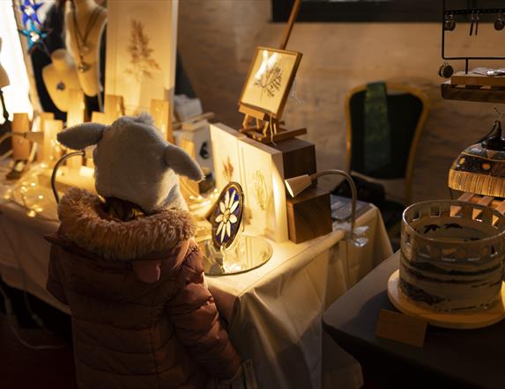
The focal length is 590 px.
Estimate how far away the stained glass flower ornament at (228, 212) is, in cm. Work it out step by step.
Edges: (240, 186), (214, 246)
Real span ≈ 20.2 cm
Span in pixels = √((240 - 214)² + (246 - 186)²) = 65 px
Depth = focal length × real span / span in pixels = 590 × 20.2 / 65 = 183.4 cm
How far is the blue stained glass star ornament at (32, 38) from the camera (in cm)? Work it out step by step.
Edges: (18, 32), (47, 32)
Real span ≈ 13.3 cm
Span in pixels = 47 - 18 = 29 px
Depth = focal length × real span / span in pixels = 590 × 13.3 / 29 = 270.6 cm
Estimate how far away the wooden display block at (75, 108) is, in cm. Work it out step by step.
Edges: (76, 89), (73, 125)
Real span ≈ 16.1 cm
Span in pixels = √((76 - 73)² + (125 - 89)²) = 36 px
Depth = focal length × real span / span in pixels = 590 × 16.1 / 36 = 263.9 cm
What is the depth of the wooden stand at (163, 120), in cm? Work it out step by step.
Edges: (165, 99), (166, 140)
Real span ≈ 15.3 cm
Span in pixels = √((166 - 165)² + (140 - 99)²) = 41 px
Depth = focal length × real span / span in pixels = 590 × 15.3 / 41 = 220.2 cm
